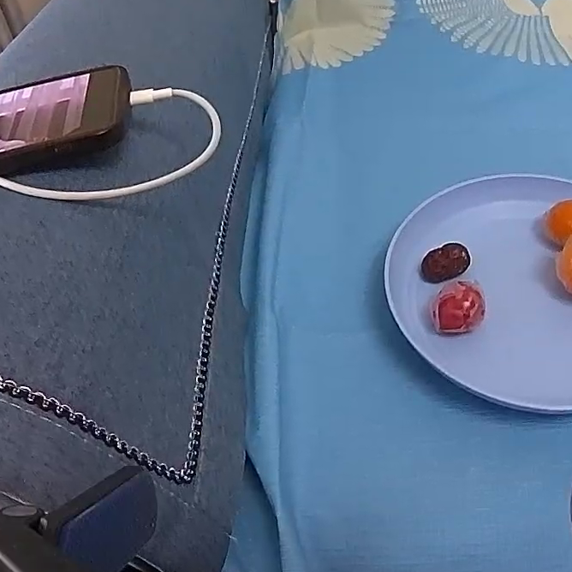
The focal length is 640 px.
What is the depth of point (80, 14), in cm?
40.1
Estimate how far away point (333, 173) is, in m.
0.500
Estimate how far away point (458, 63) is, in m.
0.604
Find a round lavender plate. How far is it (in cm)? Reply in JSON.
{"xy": [535, 355], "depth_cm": 37.5}
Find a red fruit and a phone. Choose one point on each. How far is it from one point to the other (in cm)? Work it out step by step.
Red fruit: pixel (459, 306), depth ≈ 37.5 cm
Phone: pixel (40, 124), depth ≈ 28.4 cm
Difference across the image ≈ 23.9 cm
Depth difference = 37.5 − 28.4 = 9.1 cm
Total distance = √(difference across the image² + depth difference²) = √(23.9² + 9.1²) = 25.6 cm
